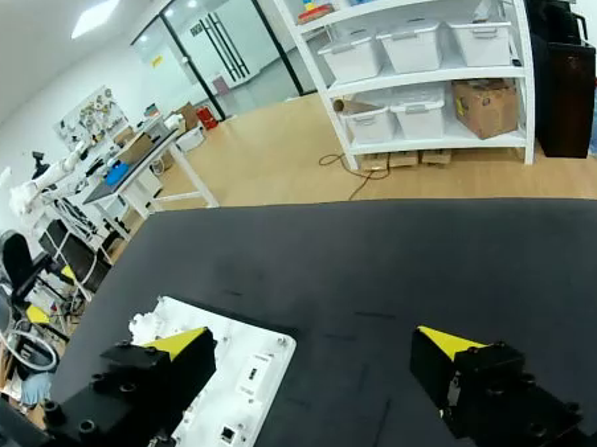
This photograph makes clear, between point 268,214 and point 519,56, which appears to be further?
point 519,56

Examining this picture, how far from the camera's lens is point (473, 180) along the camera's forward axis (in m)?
1.22

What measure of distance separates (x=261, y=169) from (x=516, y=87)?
186.9 cm

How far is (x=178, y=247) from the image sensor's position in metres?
0.58

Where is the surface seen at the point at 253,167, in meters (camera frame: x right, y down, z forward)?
(-0.381, -0.472, 2.309)

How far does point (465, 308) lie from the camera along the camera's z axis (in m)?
0.23

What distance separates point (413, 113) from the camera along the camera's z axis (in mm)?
1303

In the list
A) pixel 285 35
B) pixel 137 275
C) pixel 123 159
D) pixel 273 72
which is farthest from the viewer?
pixel 273 72

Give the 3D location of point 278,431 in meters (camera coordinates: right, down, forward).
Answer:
(-0.026, 0.215, 0.232)

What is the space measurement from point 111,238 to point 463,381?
136.28 inches

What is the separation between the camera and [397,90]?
1.42 metres

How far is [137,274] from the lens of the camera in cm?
59.4

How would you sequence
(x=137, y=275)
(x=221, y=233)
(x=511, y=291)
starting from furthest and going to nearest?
(x=137, y=275)
(x=221, y=233)
(x=511, y=291)

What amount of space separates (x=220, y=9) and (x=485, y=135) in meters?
3.12

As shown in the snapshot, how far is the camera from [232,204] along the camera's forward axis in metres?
2.03

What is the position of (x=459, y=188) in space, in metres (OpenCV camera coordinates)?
(0.800, -0.185, 1.229)

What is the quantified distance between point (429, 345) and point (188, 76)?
13.628 ft

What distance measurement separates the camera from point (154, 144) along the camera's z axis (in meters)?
1.79

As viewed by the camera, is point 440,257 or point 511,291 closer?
point 511,291

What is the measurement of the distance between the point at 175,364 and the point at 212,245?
0.46 metres

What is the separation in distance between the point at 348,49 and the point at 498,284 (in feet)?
4.40

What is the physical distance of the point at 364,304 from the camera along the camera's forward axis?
294mm

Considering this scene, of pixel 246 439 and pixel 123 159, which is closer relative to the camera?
pixel 246 439
